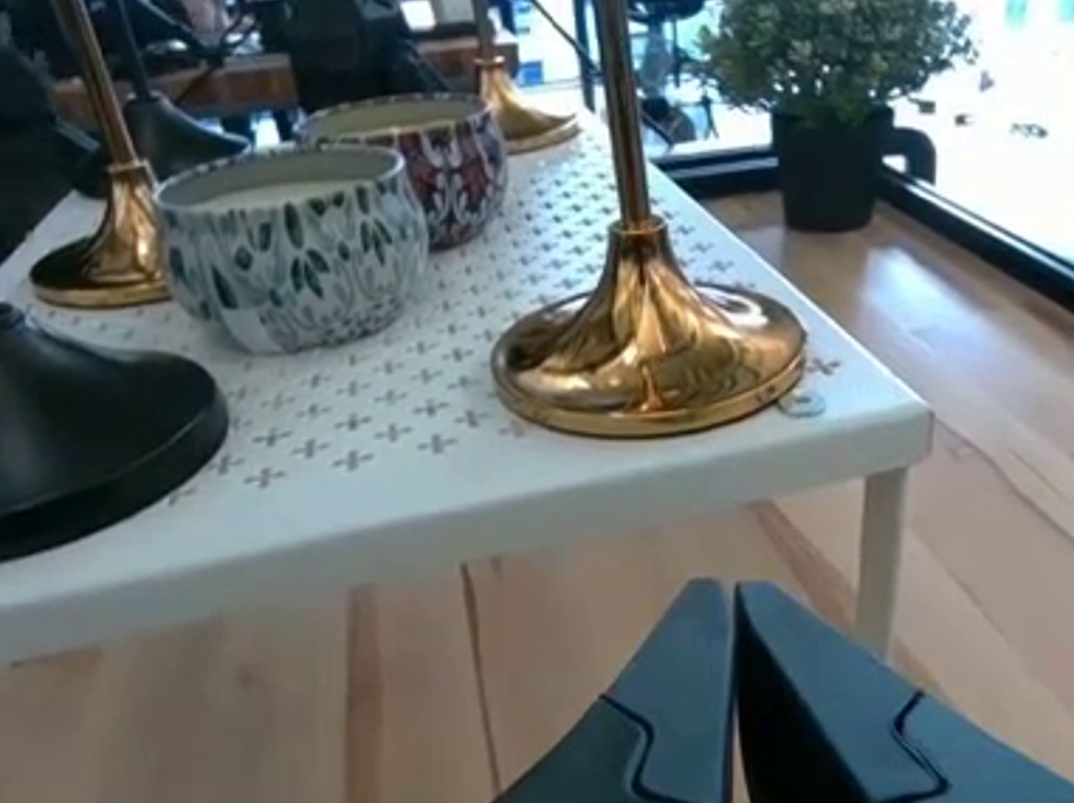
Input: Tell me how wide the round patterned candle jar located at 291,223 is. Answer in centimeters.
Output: 5.7 cm
